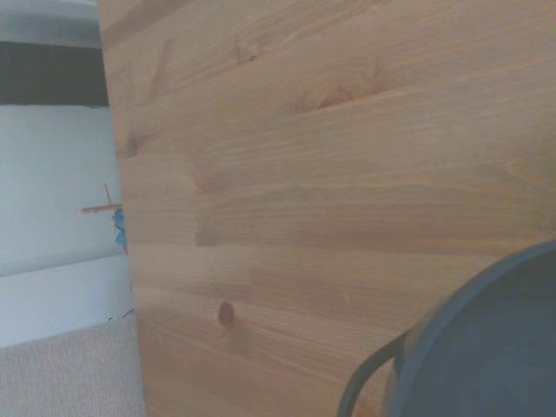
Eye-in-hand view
<question>Is the spot at (341, 302) nearer to the point the photo was taken from than the spot at (172, 336)? Return a boolean.</question>
<answer>true</answer>
<question>Can you tell how far the spot at (144, 211) is from the camera? No need to be exact.</question>
<answer>0.56 m</answer>
<question>How far does the spot at (535, 241) lie from the point of view of this shot? No need to be exact.</question>
<answer>0.25 m</answer>
<question>depth from camera for the spot at (202, 56)
No need to be exact.</question>
<answer>0.44 m</answer>
<question>How much farther into the scene does the spot at (152, 200) lie than the spot at (410, 123)? No need to be exact.</question>
<answer>0.25 m</answer>
